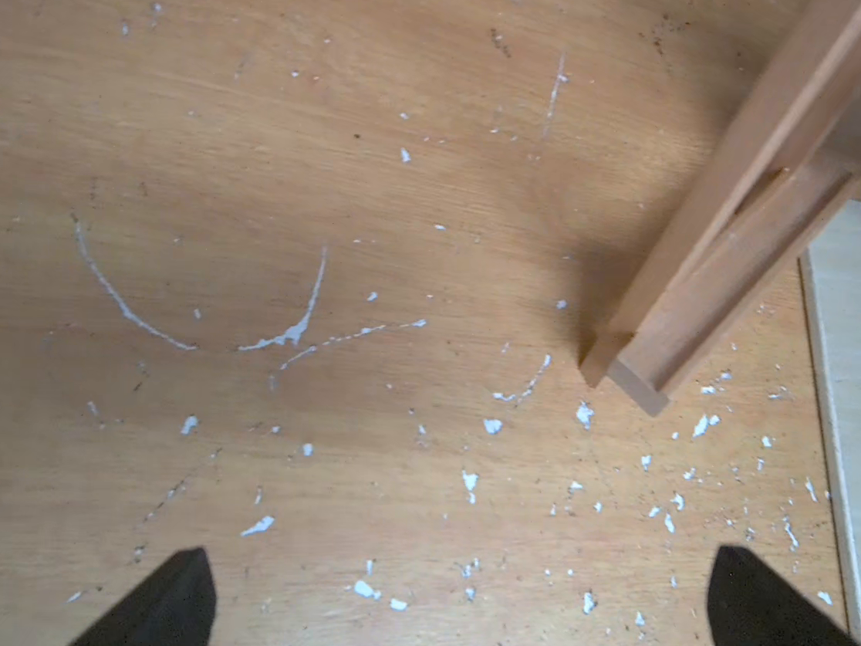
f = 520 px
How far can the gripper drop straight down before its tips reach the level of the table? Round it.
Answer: 13 centimetres
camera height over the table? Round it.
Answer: 23 centimetres
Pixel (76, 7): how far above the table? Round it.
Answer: 0 centimetres
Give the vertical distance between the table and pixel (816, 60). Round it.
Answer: 15 centimetres
